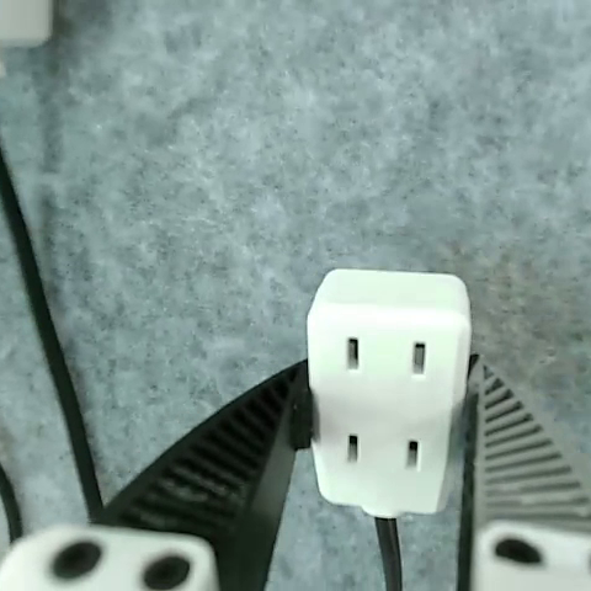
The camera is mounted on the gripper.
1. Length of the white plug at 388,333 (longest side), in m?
Around 0.05 m
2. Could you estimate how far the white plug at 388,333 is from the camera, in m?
Around 0.10 m
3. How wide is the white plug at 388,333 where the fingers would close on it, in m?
Around 0.03 m
